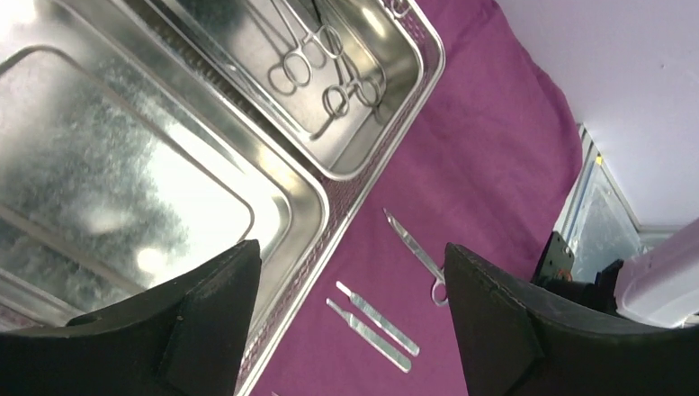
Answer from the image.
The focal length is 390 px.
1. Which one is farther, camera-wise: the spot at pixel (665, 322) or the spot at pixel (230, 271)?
That would be the spot at pixel (665, 322).
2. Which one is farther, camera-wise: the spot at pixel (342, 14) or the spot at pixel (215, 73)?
That would be the spot at pixel (342, 14).
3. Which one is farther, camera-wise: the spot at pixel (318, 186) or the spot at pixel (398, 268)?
That would be the spot at pixel (398, 268).
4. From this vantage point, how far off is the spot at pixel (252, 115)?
Roughly 26.2 cm from the viewpoint.
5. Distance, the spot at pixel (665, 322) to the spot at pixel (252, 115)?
My estimate is 43.1 cm.
